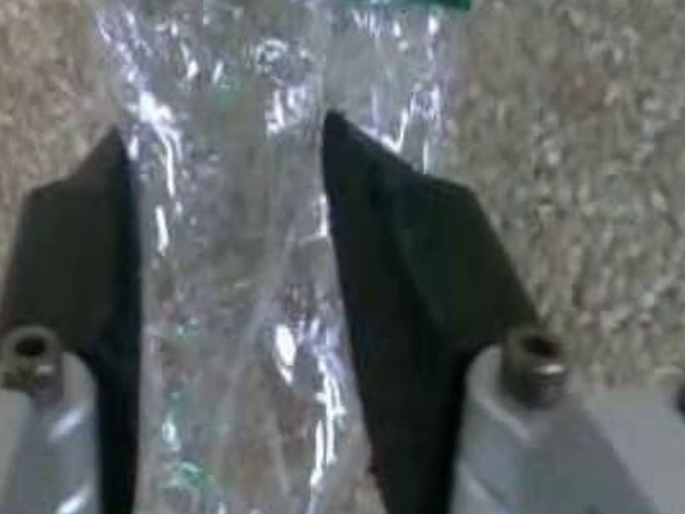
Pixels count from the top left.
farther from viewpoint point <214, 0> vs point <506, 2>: point <506, 2>
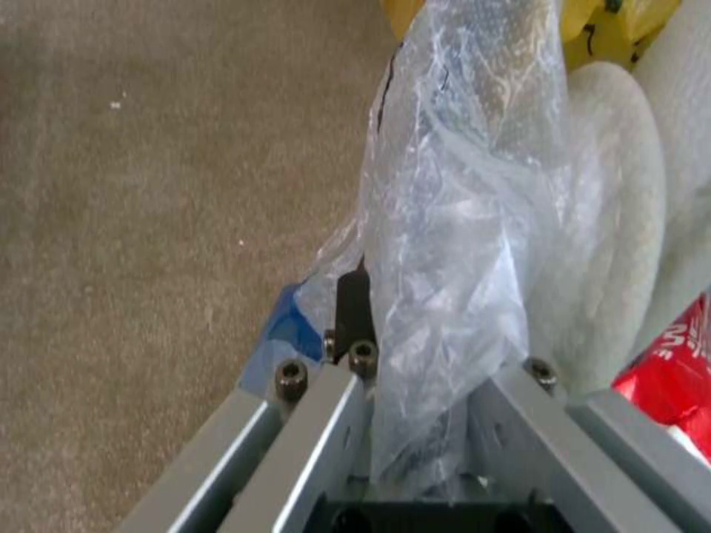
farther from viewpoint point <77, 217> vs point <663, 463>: point <77, 217>
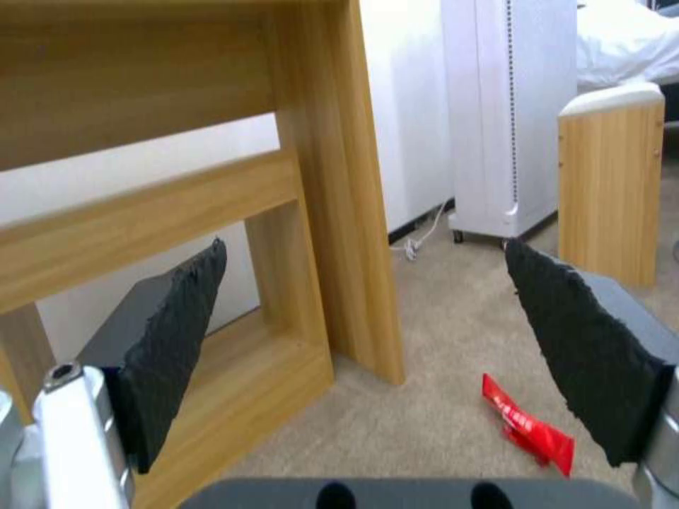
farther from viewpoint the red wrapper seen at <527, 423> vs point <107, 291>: point <107, 291>
